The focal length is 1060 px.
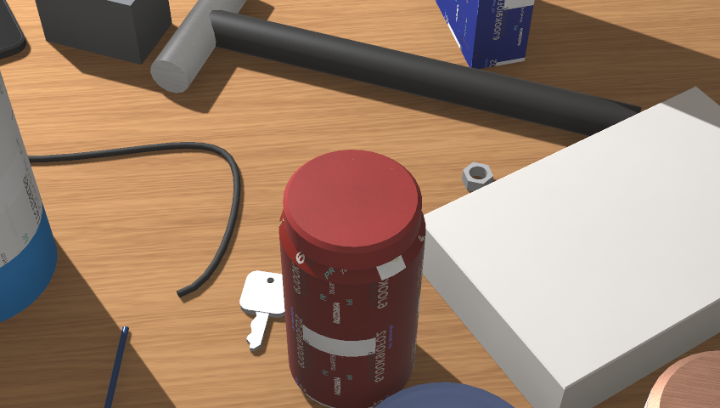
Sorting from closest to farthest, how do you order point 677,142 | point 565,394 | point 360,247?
point 360,247, point 565,394, point 677,142

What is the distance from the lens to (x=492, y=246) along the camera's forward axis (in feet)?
1.827

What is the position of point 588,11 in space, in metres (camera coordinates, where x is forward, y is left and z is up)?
(0.752, -0.162, 0.136)

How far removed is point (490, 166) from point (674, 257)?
0.455 ft

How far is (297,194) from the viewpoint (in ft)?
1.509

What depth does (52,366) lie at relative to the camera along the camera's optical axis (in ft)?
1.812

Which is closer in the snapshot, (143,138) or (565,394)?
(565,394)

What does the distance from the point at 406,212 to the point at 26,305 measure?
0.241m

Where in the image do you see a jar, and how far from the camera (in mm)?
(351,276), 452 mm

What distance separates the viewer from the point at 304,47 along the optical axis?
68.9cm

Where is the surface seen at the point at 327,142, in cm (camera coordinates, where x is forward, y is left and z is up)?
(66.3, 2.0, 3.8)

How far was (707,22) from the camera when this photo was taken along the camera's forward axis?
2.444 feet

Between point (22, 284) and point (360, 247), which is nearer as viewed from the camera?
point (360, 247)

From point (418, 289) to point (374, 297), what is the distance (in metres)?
0.034

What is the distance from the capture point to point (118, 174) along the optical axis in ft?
2.110

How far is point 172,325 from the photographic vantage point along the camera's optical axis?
0.570 meters

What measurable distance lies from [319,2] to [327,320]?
0.343 metres

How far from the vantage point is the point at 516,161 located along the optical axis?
653mm
